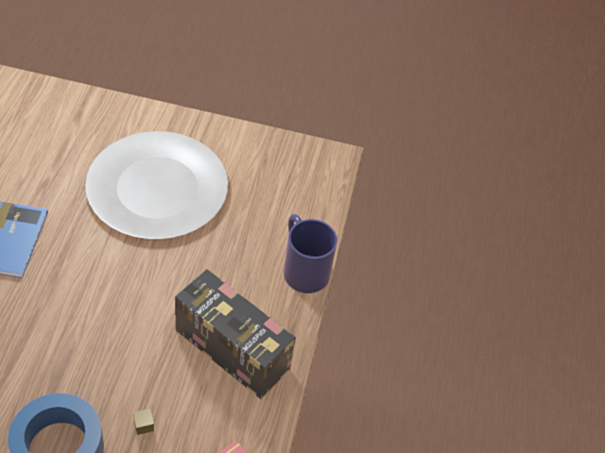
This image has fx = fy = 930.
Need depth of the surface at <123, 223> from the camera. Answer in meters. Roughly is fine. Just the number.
1.5

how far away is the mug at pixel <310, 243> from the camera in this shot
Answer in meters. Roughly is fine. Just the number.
1.4

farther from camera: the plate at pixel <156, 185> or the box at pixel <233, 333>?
plate

